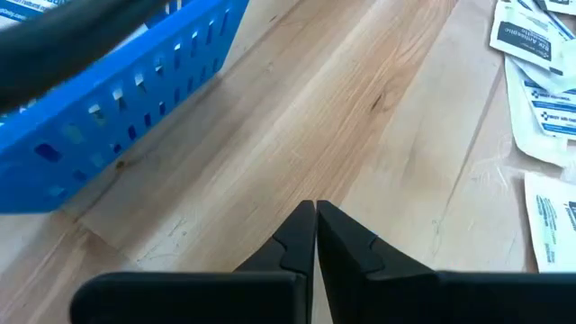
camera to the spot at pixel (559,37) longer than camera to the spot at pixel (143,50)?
Yep
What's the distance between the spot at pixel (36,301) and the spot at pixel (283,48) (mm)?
142 millimetres
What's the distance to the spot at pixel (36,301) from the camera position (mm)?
92 millimetres
